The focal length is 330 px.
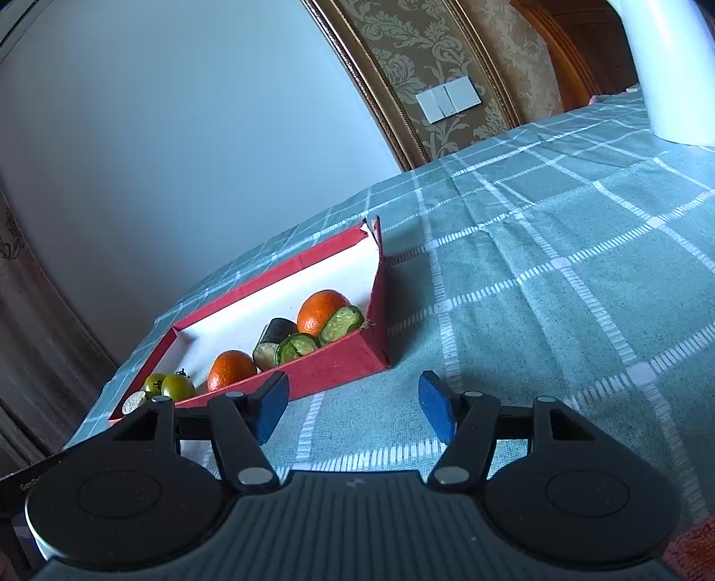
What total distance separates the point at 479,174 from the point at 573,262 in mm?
273

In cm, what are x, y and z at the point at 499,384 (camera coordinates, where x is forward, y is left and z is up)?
(14.8, -7.1, -4.2)

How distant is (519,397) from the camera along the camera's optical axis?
0.136 meters

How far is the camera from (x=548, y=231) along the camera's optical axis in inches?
8.96

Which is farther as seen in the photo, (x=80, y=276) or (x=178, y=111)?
(x=80, y=276)

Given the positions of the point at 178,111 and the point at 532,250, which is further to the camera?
the point at 178,111

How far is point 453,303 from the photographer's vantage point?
8.63 inches

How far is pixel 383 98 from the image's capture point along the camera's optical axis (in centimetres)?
74.3

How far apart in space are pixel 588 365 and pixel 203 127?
0.987 meters

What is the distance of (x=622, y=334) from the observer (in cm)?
12.5

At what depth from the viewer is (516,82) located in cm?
79.5

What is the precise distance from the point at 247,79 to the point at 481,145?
2.113ft

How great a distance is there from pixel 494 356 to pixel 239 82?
933 mm

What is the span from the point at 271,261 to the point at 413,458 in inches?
18.82

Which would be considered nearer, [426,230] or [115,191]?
[426,230]

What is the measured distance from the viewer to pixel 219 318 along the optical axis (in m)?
0.409

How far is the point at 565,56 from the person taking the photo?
25.52 inches

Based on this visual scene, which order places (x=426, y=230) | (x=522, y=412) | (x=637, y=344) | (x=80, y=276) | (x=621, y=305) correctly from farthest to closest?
(x=80, y=276) > (x=426, y=230) > (x=621, y=305) > (x=637, y=344) > (x=522, y=412)

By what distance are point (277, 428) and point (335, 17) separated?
2.990ft

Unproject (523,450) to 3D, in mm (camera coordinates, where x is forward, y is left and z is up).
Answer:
(104, -64, -57)

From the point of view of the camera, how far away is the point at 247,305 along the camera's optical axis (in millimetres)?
396

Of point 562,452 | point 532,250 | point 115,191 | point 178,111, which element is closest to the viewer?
point 562,452

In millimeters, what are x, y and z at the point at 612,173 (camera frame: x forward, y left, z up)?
(242, -257, 123)
